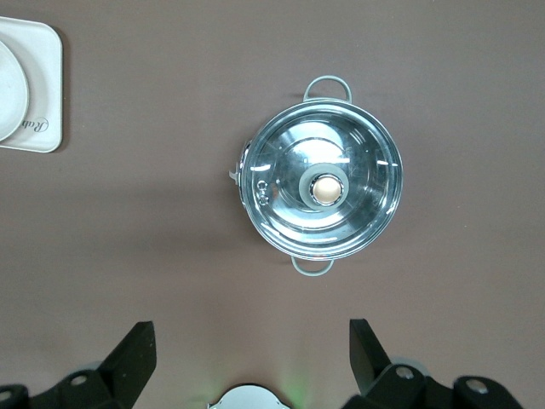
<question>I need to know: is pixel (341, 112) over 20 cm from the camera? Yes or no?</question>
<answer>yes</answer>
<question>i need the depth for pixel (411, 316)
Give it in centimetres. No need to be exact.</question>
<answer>68 cm</answer>
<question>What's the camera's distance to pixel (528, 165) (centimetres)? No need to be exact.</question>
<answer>61 cm</answer>
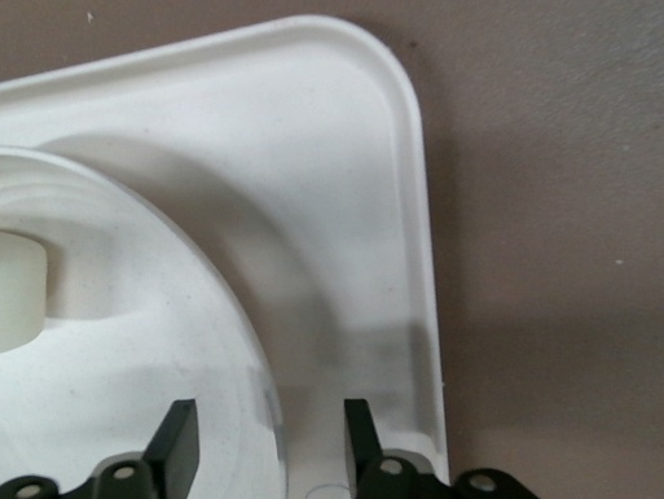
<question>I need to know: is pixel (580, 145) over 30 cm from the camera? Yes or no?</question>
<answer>no</answer>
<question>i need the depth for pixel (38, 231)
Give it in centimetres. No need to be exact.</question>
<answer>18 cm</answer>
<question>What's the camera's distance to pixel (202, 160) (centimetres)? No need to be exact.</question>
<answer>16 cm</answer>
